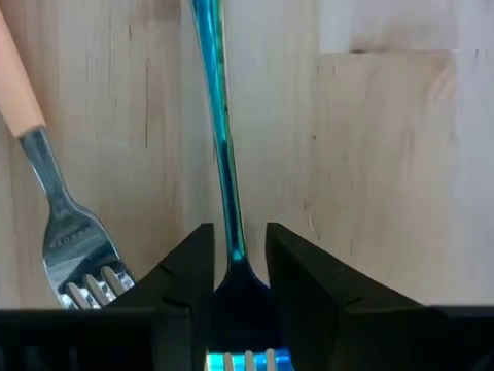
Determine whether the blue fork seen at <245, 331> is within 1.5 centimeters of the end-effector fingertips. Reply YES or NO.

NO.

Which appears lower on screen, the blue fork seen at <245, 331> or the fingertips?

The blue fork seen at <245, 331>.

